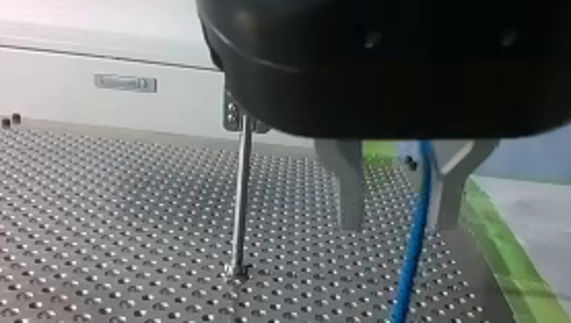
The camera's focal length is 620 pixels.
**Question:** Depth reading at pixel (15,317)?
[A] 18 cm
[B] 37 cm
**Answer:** B

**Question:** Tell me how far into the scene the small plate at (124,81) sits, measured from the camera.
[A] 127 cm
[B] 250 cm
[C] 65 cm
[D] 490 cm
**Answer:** A

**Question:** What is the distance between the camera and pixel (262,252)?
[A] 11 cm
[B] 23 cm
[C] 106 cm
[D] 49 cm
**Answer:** D

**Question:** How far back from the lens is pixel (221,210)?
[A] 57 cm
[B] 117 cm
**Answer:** A

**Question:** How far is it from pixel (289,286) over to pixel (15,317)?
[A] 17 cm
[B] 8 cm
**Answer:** A

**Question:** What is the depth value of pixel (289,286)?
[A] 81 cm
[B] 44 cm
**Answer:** B

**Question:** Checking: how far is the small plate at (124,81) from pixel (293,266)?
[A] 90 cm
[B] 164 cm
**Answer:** A

